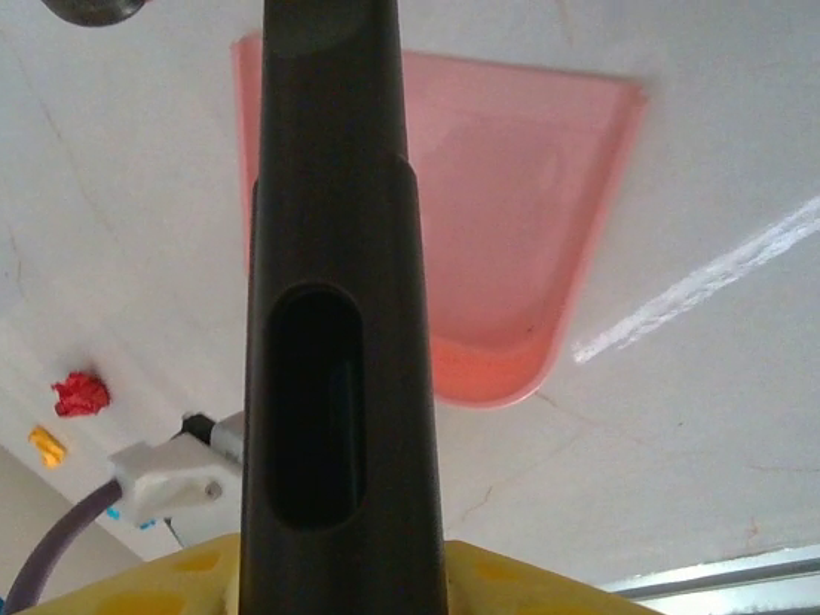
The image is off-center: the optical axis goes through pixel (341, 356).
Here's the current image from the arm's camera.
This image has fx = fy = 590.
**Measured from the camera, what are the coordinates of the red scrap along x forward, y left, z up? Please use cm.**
(46.6, 20.8, -2.9)

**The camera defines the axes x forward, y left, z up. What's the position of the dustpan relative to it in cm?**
(19.8, -6.0, 7.1)

